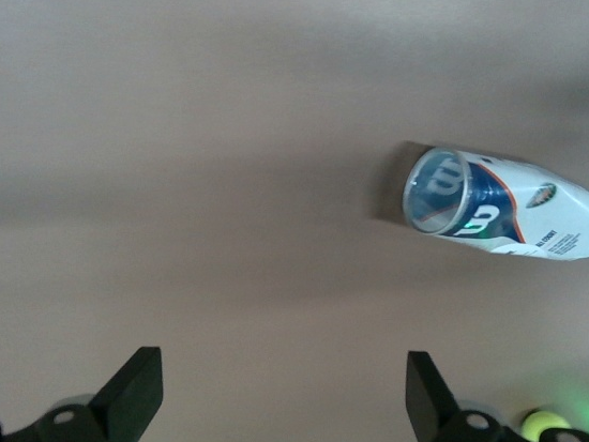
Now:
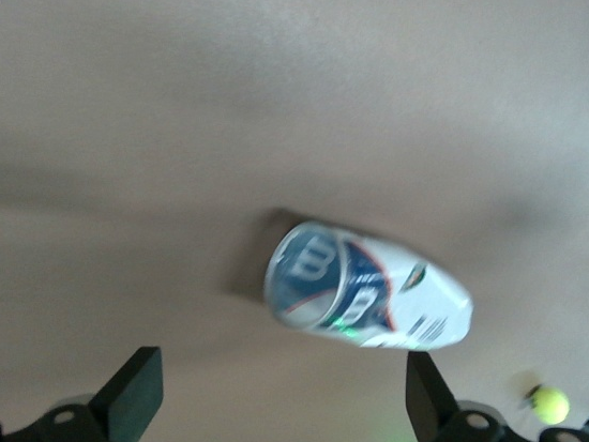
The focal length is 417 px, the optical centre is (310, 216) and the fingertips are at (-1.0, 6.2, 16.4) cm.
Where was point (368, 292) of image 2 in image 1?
[491, 206]
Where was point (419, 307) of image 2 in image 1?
[549, 222]
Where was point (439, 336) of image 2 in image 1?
[573, 248]
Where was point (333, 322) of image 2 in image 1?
[459, 230]
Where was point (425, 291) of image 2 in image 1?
[556, 208]
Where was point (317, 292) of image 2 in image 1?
[450, 205]
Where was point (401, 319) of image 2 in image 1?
[529, 231]
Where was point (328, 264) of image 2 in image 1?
[460, 181]
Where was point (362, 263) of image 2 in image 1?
[484, 180]
